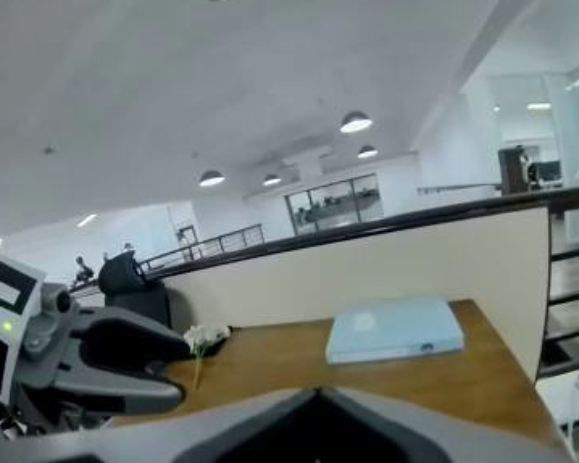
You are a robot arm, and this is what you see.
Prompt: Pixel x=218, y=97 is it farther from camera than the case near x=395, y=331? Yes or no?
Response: yes

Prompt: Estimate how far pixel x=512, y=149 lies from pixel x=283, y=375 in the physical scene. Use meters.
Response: ~2.45 m

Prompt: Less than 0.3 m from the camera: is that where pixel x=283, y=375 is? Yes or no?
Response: no

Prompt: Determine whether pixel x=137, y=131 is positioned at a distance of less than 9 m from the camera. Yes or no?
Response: yes

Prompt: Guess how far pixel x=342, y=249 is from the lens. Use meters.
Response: ~0.75 m

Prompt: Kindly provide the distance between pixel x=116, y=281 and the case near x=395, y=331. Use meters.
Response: ~1.12 m

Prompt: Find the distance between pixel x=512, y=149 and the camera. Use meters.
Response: ~1.58 m

